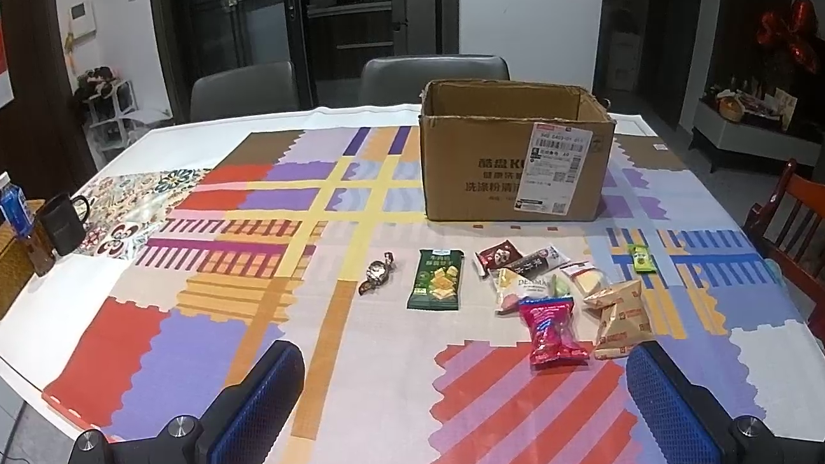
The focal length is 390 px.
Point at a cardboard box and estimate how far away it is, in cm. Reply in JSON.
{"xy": [506, 151], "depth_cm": 46.1}
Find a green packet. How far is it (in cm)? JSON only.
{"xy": [436, 286], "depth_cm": 42.1}
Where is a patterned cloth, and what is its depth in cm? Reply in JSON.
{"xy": [425, 421], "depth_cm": 30.5}
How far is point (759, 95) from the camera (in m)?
2.08
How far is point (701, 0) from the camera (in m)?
2.09
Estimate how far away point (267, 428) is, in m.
0.08
